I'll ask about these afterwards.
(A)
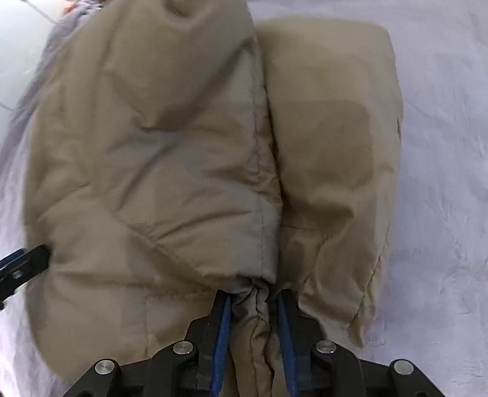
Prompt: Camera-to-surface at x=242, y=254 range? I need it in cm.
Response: 9.8

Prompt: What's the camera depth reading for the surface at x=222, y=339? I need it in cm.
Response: 7.8

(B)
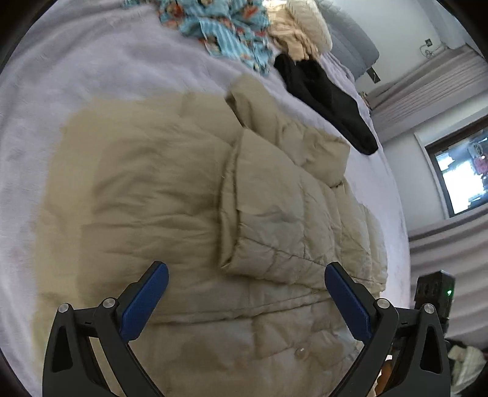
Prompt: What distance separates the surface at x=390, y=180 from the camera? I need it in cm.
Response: 74.7

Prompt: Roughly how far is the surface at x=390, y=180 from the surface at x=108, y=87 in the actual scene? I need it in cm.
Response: 109.8

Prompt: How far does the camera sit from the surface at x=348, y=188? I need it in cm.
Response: 31.7

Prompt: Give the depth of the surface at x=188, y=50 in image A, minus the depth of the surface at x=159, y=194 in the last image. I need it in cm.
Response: -2.5

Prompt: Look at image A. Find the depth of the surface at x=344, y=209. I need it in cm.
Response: 9.0

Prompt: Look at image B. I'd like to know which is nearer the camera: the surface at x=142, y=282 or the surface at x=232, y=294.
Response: surface at x=142, y=282

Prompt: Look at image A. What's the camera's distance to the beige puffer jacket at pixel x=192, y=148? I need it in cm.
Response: 11.0

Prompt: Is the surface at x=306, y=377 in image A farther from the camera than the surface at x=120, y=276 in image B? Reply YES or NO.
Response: NO.

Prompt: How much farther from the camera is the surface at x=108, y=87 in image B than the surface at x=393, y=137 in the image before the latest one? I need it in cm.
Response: 5.6

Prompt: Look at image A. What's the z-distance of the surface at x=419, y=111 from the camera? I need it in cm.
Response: 13.8

